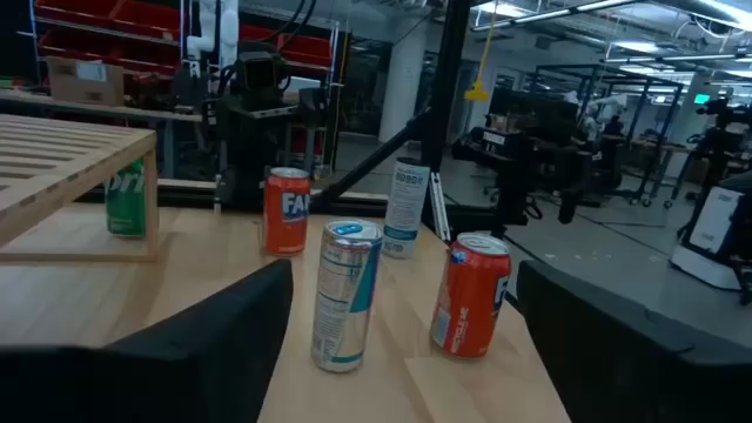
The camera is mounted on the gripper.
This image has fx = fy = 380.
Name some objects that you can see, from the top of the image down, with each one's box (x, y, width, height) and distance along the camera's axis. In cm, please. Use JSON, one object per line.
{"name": "red storage bin", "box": [110, 0, 70, 40], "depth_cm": 341.3}
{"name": "red storage bin", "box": [39, 28, 81, 37], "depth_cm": 332.6}
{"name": "red storage bin", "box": [277, 33, 54, 34], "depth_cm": 393.2}
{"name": "red storage bin", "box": [114, 38, 66, 38], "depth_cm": 341.9}
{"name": "cardboard box", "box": [46, 56, 79, 50], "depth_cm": 255.9}
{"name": "wooden slatted rack", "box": [0, 115, 157, 146], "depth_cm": 26.6}
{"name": "green soda can", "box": [105, 160, 41, 77], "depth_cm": 52.2}
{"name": "orange soda can", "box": [263, 167, 47, 88], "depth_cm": 52.8}
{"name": "silver blue can", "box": [311, 220, 72, 152], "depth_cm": 31.6}
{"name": "orange soda can", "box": [430, 233, 82, 125], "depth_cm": 36.7}

